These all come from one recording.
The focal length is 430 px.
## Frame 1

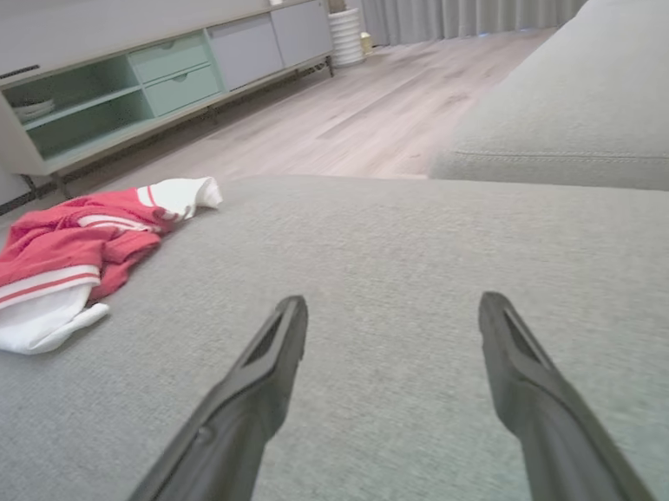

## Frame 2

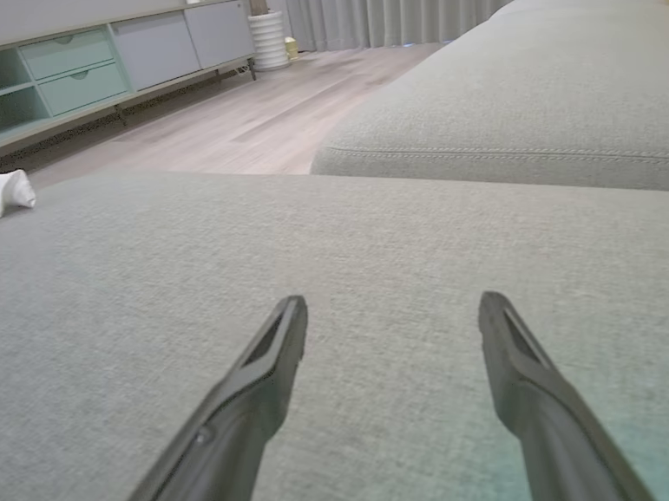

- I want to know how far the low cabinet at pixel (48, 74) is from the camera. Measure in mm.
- 1978 mm.
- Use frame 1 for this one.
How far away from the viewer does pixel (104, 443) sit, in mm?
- 211 mm.
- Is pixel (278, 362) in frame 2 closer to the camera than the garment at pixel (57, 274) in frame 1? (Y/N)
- Y.
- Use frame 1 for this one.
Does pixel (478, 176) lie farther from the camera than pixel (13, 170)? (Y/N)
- N.
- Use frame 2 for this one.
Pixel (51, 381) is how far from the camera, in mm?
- 173 mm.
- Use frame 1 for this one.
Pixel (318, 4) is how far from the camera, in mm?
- 2880 mm.
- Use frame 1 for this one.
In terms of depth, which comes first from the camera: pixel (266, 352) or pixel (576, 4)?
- Pixel (266, 352).
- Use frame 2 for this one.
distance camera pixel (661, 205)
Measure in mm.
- 208 mm.
